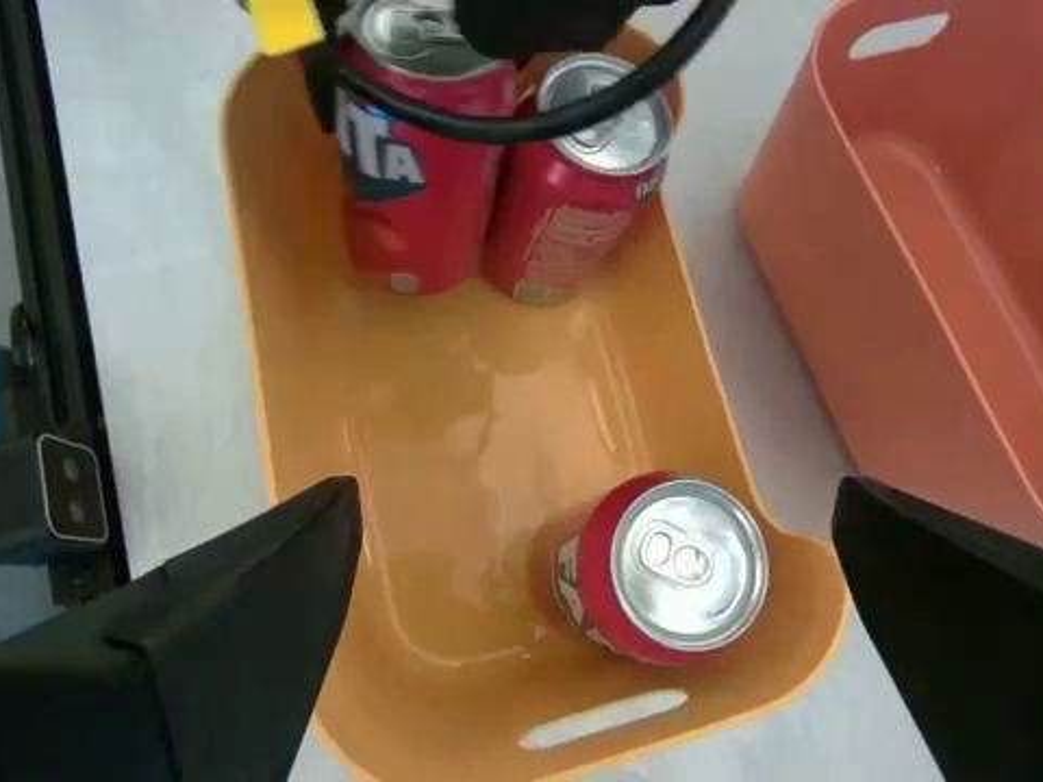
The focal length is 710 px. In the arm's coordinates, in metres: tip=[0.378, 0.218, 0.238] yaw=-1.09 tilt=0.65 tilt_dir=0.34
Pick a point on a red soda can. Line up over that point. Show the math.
Red soda can: at (420, 174)
Spot straight below the gripper: (516, 572)
Offset right in the picture ≈ -0.044 m
Offset up in the picture ≈ 0.134 m
Picture right, in the arm's axes = (cos(yaw), sin(yaw)) = (cos(-1.09), sin(-1.09)) = (0.462, -0.887)
Picture up, in the arm's axes = (-sin(yaw), cos(yaw)) = (0.887, 0.462)
Move = offset right · picture right + offset up · picture up = -0.044 · (0.462, -0.887) + 0.134 · (0.887, 0.462) = (0.099, 0.101) m
Target = tip + move = (0.378, 0.218) + (0.099, 0.101) = (0.477, 0.319) m
Distance to move = √(0.099² + 0.101²) = 0.141 m
Already lined up (within 0.02 m)? 0.141 ≥ 0.02, so no
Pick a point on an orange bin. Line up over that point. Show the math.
Orange bin: at (1033, 400)
Spot straight below the gripper: (516, 572)
Offset right in the picture ≈ 0.309 m
Offset up in the picture ≈ 0.103 m
Picture right, in the arm's axes = (cos(yaw), sin(yaw)) = (cos(-1.09), sin(-1.09)) = (0.462, -0.887)
Picture up, in the arm's axes = (-sin(yaw), cos(yaw)) = (0.887, 0.462)
Move = offset right · picture right + offset up · picture up = 0.309 · (0.462, -0.887) + 0.103 · (0.887, 0.462) = (0.234, -0.226) m
Target = tip + move = (0.378, 0.218) + (0.234, -0.226) = (0.612, -0.008) m
Distance to move = √(0.234² + (-0.226)²) = 0.325 m
Already lined up (within 0.02 m)? 0.325 ≥ 0.02, so no
